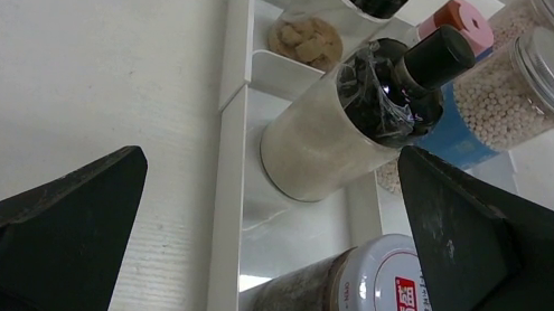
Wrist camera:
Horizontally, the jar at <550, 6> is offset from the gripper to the right.
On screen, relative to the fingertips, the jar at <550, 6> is higher.
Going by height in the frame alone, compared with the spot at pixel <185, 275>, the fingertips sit higher.
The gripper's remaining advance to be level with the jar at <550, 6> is 18.4 centimeters.
